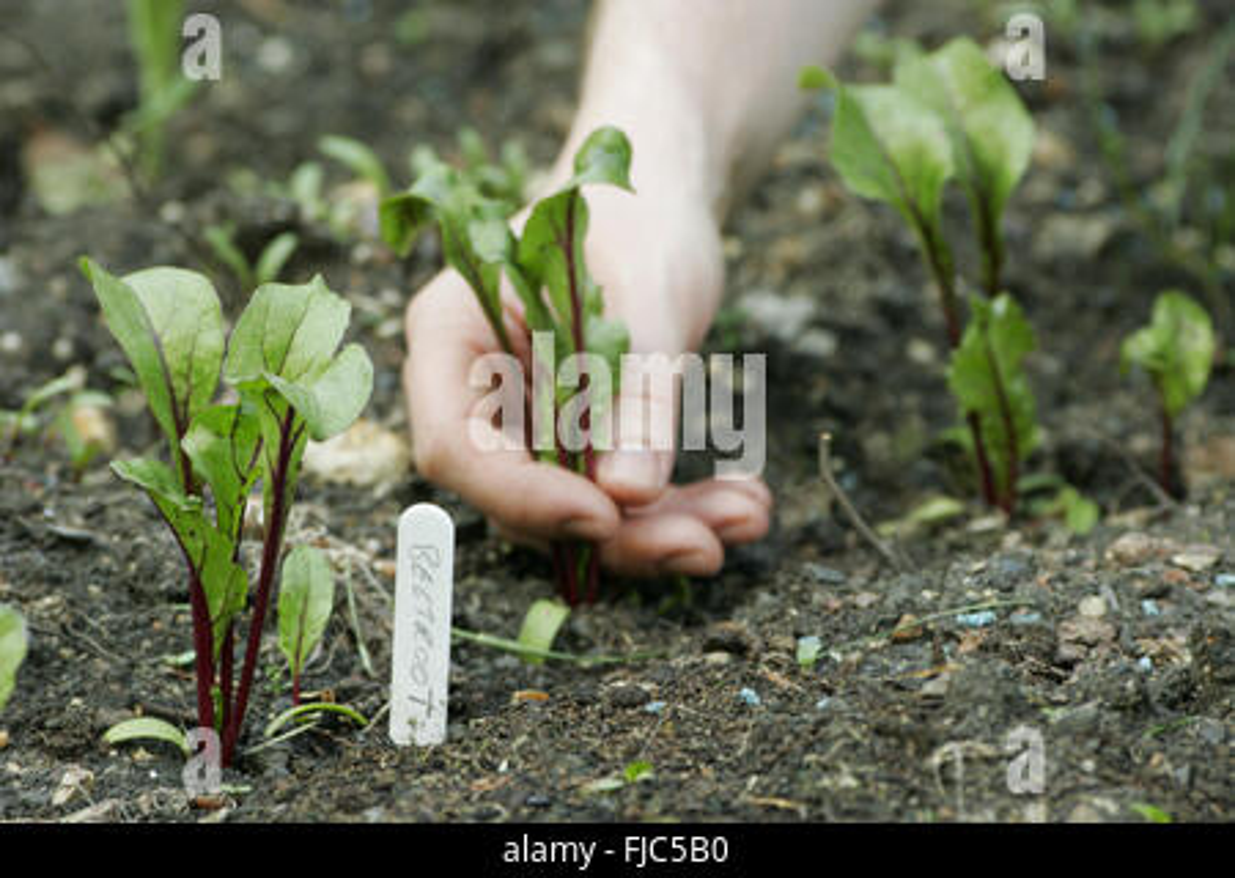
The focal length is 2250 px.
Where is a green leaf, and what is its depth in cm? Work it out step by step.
Pixel: (166, 338)
Endpoints: (141, 273), (179, 459)
Size in pixels = √((179 − 141)² + (459 − 273)²) = 190 px
Real size ≈ 5.2 cm
Depth = focal length × real size ÷ size in pixels = 2250 × 5.2 ÷ 190 = 61.6 cm
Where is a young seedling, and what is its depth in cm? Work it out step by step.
Pixel: (231, 448)
Endpoints: (204, 278), (231, 761)
Size in pixels = √((231 − 204)² + (761 − 278)²) = 484 px
Real size ≈ 13.2 cm
Depth = focal length × real size ÷ size in pixels = 2250 × 13.2 ÷ 484 = 61.4 cm
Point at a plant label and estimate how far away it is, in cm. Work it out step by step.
Pixel: (421, 626)
Endpoints: (418, 744), (426, 503)
Size in pixels = √((426 − 418)² + (744 − 503)²) = 241 px
Real size ≈ 6.9 cm
Depth = focal length × real size ÷ size in pixels = 2250 × 6.9 ÷ 241 = 64.4 cm
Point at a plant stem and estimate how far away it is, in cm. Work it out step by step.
Pixel: (262, 585)
Endpoints: (229, 764), (292, 412)
Size in pixels = √((292 − 229)² + (764 − 412)²) = 358 px
Real size ≈ 10.0 cm
Depth = focal length × real size ÷ size in pixels = 2250 × 10.0 ÷ 358 = 62.8 cm
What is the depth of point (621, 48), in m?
0.858
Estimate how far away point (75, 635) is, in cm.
69.3
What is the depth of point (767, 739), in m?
0.623
